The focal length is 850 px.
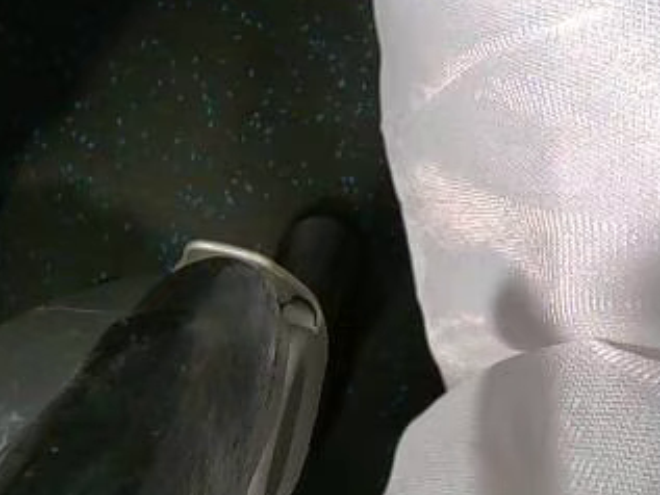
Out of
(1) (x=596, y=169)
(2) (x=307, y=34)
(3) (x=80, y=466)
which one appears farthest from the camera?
(2) (x=307, y=34)

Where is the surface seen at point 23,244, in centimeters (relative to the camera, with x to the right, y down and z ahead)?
(-22.5, -0.2, 64.7)

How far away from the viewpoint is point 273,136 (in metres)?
0.61

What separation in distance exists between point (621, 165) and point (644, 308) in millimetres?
26

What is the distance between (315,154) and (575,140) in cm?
46.6

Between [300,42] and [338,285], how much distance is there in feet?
0.57

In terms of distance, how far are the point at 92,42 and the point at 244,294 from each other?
57.6cm

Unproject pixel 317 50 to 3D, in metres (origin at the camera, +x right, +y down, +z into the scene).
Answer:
(-0.007, -0.138, 0.597)

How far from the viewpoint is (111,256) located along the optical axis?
25.03 inches

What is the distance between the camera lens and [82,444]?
6.3 centimetres

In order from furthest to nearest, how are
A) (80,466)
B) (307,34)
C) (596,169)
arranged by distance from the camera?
(307,34)
(596,169)
(80,466)

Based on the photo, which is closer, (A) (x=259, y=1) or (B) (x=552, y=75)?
(B) (x=552, y=75)

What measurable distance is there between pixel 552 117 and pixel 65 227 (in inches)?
21.33

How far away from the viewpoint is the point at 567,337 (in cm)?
16.9

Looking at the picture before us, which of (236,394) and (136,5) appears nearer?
(236,394)

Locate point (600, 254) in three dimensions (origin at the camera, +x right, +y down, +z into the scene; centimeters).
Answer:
(5.0, 0.1, 15.0)

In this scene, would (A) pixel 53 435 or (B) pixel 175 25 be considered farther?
(B) pixel 175 25

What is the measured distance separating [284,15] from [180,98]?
95 millimetres

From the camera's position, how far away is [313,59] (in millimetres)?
599

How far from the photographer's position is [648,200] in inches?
4.99

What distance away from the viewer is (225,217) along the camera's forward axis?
620 mm

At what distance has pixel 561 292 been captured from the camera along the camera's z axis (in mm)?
171

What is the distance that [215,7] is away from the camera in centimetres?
60.8
